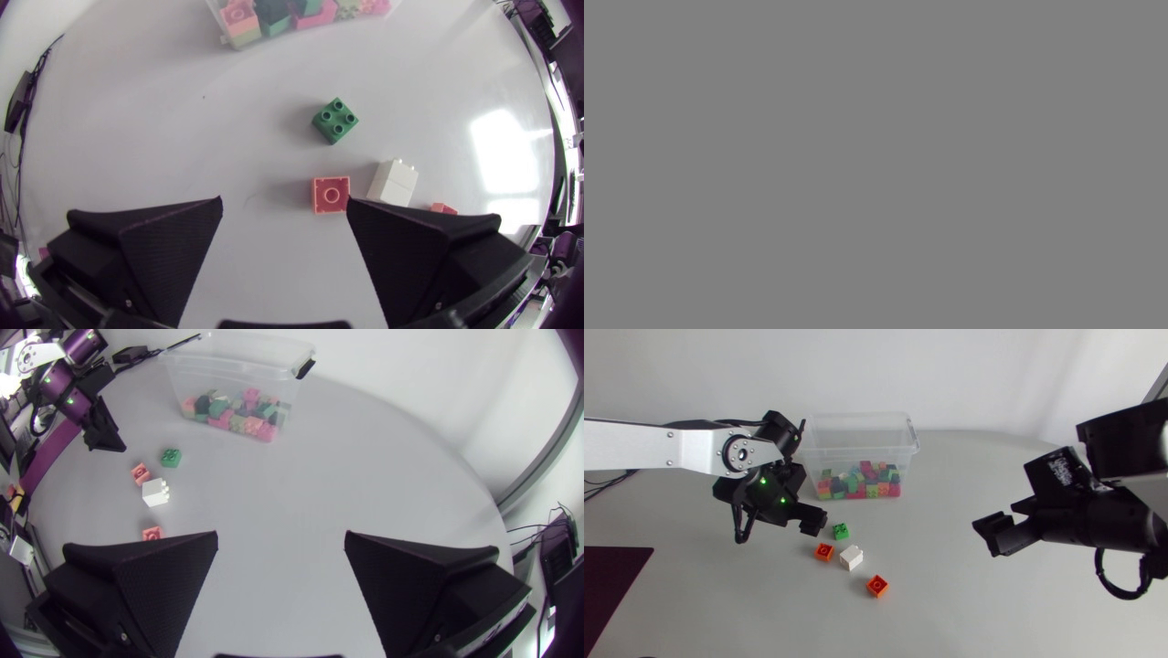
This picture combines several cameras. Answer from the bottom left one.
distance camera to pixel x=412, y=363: 47 centimeters
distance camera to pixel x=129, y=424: 43 centimeters
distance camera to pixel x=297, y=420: 48 centimeters
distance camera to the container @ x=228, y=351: 42 centimeters
